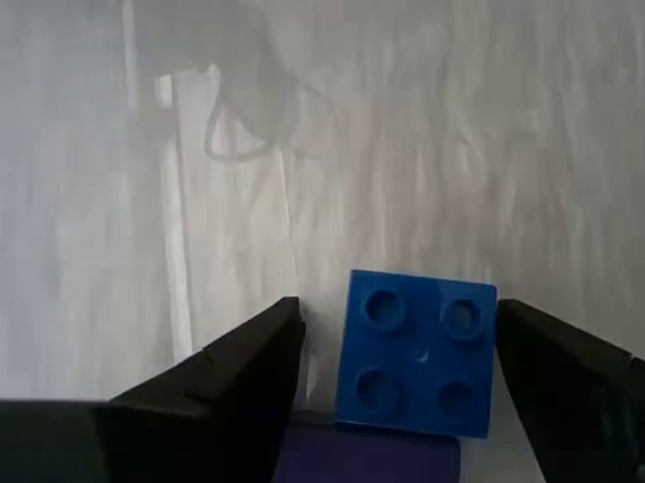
camera range to the blue four-stud brick at (417, 354): 8.7 cm
camera range to the spot at pixel (413, 167): 11.6 cm
camera range to the spot at pixel (554, 357): 7.5 cm
camera range to the spot at pixel (234, 133): 12.2 cm
camera range to the spot at pixel (293, 22): 12.7 cm
camera range to the spot at pixel (18, 22): 13.4 cm
viewer distance to the spot at pixel (11, 62): 13.2 cm
Euclidean distance the blue four-stud brick at (417, 354) to the spot at pixel (18, 22): 14.9 cm
